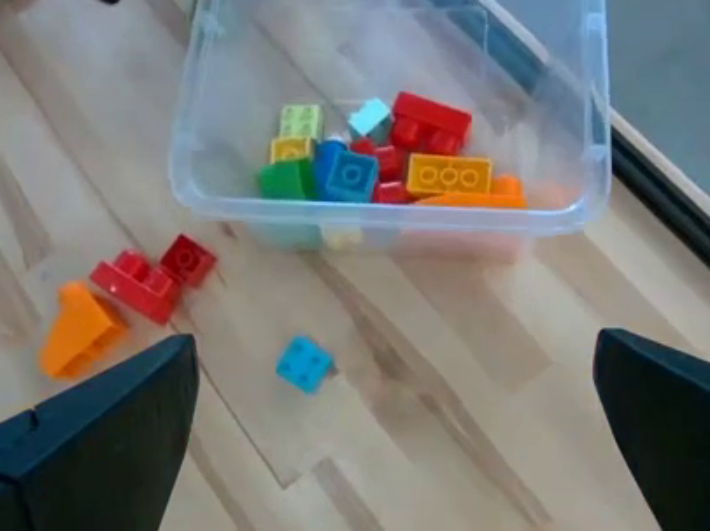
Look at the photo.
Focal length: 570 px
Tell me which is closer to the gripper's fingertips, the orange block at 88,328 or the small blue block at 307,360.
the small blue block
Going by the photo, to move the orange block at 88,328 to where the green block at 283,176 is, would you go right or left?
right
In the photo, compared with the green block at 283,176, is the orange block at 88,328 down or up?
down
